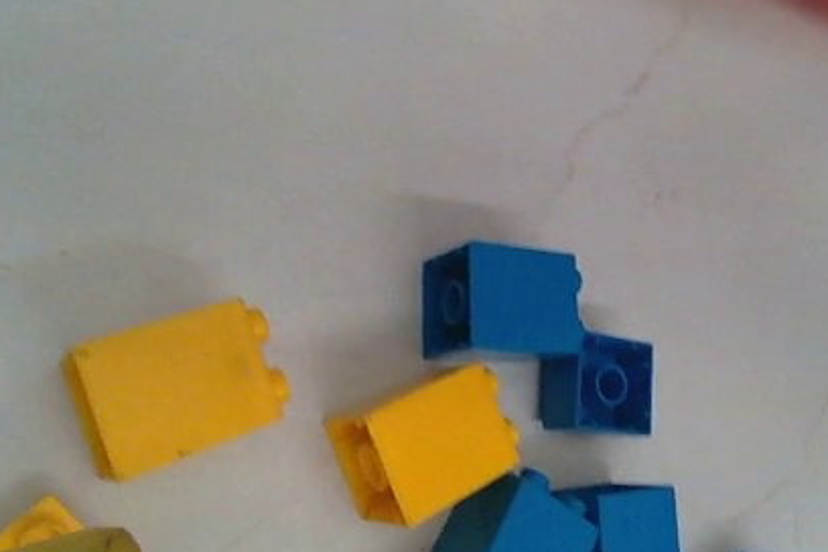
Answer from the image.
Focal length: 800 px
1. An arrow in the image starts at the blue brick at x=492, y=297 and ends at the yellow brick at x=171, y=388. Ignoring vertical movement, which way does it point, left or right? Answer in JSON.
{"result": "left"}
2. If this image were shown on a transparent display and viewed from its front, is the blue brick at x=492, y=297 to the left or right of the yellow brick at x=171, y=388? Answer in JSON.
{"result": "right"}
3. Which has less clearance from the photo's top edge, the yellow brick at x=171, y=388 or the blue brick at x=492, y=297? Answer in JSON.
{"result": "the blue brick"}
